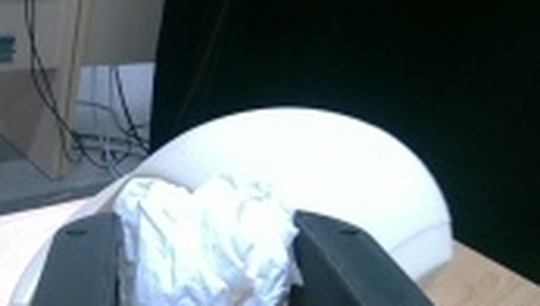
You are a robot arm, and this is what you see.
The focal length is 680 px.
For pixel 316,92 versus the crumpled white paper wad at 201,266, the deeper object is pixel 316,92.
The distance from the crumpled white paper wad at 201,266 to pixel 245,73 is 1.53 m.
Comparing pixel 60,101 and pixel 397,85, the more distant object is pixel 60,101.
The extra depth of pixel 67,148 over pixel 323,198 is 1.61 m.
From the camera's viewpoint, the farther of pixel 245,73 and pixel 413,270 is pixel 245,73.
Straight-line distance, pixel 67,148 to pixel 413,270: 1.72 m.
